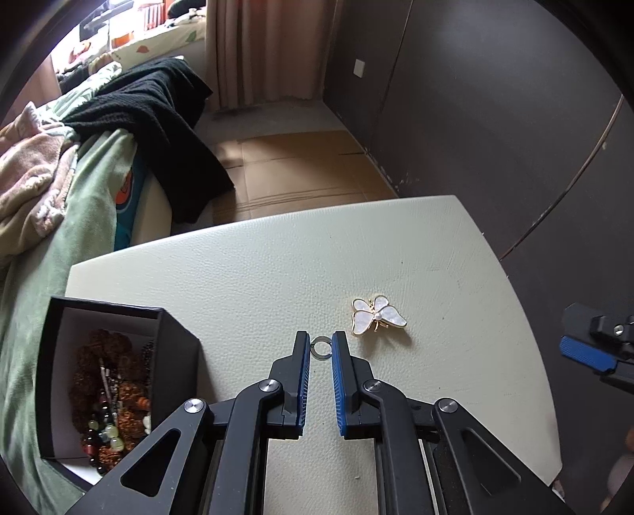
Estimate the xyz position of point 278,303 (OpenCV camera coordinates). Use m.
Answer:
(-0.028, 0.019, 0.165)

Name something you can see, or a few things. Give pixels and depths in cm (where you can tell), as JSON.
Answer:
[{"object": "black open box", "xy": [115, 376]}, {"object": "small silver ring", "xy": [322, 349]}, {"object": "pink blanket", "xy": [28, 178]}, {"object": "green sheet", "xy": [79, 222]}, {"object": "black garment", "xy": [159, 131], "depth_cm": 38.7}, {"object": "cream table", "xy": [277, 269], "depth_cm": 17.8}]

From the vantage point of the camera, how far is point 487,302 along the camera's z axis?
181 millimetres

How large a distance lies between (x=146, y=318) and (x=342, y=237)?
0.154 m

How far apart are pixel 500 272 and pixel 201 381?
0.276 meters

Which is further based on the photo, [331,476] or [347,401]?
[331,476]

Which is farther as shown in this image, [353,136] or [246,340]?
[353,136]

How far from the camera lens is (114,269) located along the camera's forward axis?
15.8cm

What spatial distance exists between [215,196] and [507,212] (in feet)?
2.896

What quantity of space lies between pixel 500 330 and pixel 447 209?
0.136 m

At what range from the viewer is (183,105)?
62.8cm

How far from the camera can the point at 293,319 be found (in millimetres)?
161

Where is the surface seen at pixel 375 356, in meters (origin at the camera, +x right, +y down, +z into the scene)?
(0.037, 0.054, 0.154)

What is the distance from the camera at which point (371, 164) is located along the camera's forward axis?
97.1 cm

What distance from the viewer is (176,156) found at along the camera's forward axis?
494 mm

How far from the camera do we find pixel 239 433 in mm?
56

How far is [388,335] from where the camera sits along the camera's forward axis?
162 millimetres

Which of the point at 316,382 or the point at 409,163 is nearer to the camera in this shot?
the point at 316,382
